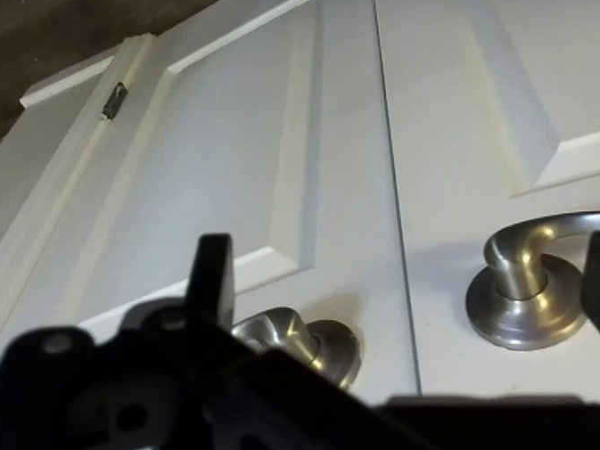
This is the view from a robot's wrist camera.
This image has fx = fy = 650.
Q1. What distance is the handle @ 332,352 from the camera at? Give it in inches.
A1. 16 inches

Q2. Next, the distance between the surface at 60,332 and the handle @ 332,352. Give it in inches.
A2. 12 inches

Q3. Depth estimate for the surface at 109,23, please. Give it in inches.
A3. 50 inches

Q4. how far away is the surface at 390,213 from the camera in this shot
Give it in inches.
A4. 19 inches

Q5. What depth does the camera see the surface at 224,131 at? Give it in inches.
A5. 30 inches

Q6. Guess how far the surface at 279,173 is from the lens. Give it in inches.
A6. 25 inches

